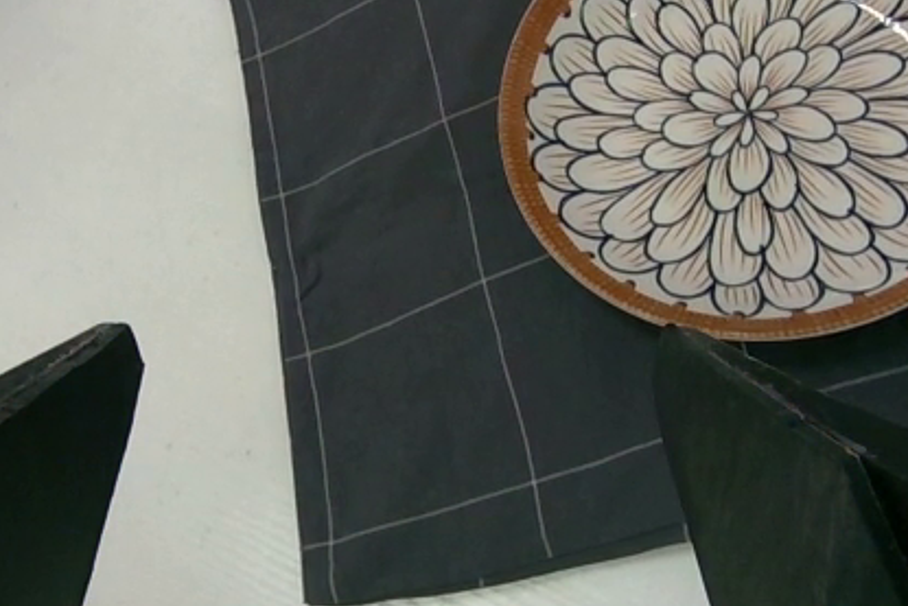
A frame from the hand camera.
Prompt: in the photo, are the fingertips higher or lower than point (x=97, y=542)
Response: higher

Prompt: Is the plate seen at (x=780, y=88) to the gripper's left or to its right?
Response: right

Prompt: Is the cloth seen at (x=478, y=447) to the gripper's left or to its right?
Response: right

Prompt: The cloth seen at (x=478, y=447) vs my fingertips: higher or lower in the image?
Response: lower

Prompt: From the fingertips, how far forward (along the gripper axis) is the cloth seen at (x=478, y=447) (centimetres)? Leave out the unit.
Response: 8.6

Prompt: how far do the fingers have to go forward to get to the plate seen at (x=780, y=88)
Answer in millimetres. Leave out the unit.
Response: 197

